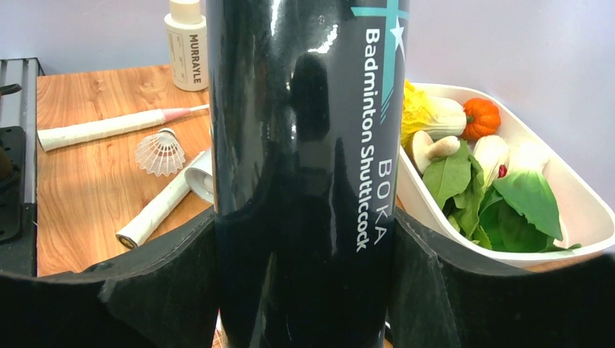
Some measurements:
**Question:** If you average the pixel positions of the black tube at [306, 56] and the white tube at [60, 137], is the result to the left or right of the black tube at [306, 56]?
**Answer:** left

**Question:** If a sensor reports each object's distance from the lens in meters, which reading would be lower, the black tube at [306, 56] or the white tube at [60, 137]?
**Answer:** the black tube

